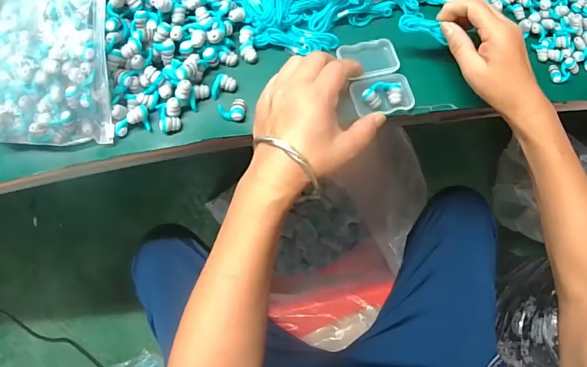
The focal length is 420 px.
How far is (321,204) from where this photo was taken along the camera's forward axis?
3.241 ft

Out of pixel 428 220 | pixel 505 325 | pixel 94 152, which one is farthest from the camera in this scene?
pixel 505 325

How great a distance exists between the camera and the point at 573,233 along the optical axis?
0.30 metres

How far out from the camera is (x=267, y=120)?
13.13 inches

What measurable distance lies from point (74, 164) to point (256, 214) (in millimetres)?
190

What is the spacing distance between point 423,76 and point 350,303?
0.33 metres

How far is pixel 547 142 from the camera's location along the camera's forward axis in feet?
1.01

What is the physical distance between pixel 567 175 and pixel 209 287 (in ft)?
1.01

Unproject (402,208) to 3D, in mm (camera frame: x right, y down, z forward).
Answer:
(167, 38, 627)

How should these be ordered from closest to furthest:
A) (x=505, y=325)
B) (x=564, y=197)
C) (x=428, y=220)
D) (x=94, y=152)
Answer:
(x=564, y=197) < (x=94, y=152) < (x=428, y=220) < (x=505, y=325)

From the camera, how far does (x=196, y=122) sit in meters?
0.36

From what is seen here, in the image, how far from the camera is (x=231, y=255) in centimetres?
30.5

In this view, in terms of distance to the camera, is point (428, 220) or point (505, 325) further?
point (505, 325)

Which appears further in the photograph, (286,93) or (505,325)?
(505,325)

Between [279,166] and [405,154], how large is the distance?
0.35 metres

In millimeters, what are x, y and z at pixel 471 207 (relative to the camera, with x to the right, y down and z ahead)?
(257, 35, 569)

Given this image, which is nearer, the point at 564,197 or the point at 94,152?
the point at 564,197

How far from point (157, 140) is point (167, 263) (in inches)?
9.05

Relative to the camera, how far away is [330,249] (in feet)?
3.13

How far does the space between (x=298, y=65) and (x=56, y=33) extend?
21.2 centimetres

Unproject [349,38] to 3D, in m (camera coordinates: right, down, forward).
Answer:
(0.051, -0.140, 0.382)

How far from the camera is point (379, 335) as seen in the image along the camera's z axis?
1.557 ft

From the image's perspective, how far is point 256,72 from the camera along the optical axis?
377mm
